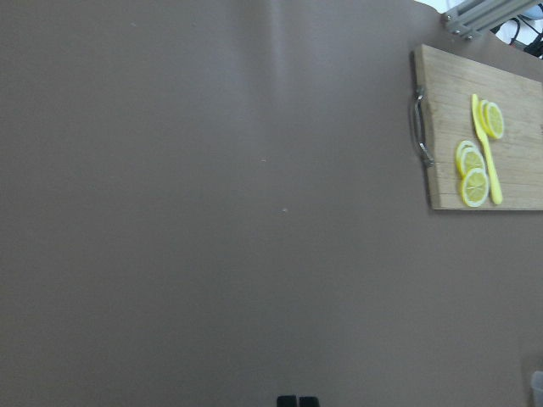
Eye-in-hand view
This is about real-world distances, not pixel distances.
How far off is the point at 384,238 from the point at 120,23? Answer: around 38.0 centimetres
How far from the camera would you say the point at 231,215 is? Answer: around 40.2 centimetres
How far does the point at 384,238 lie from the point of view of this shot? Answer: around 50.2 centimetres
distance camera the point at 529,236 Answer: around 66.8 centimetres
